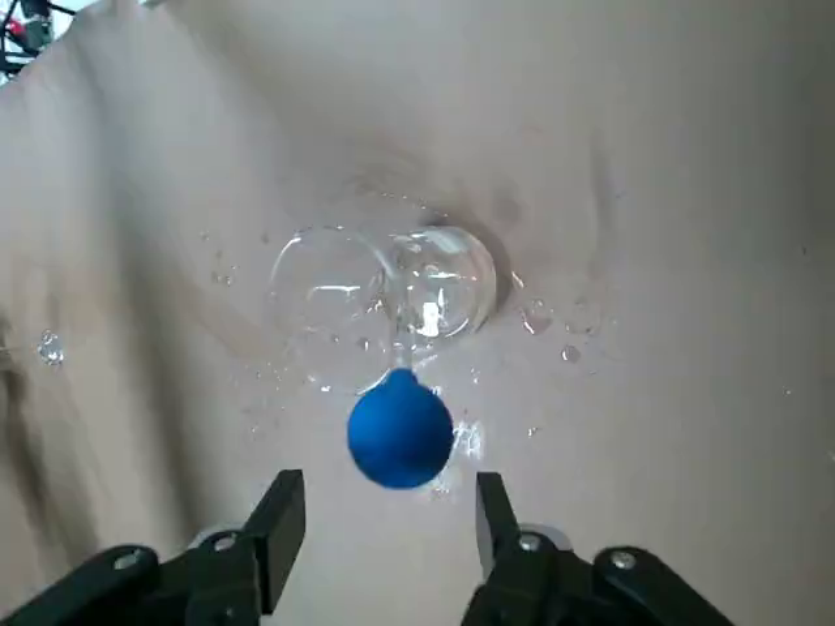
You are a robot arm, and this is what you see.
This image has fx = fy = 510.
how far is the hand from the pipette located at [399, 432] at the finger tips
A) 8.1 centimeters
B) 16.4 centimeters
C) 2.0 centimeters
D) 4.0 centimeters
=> C)
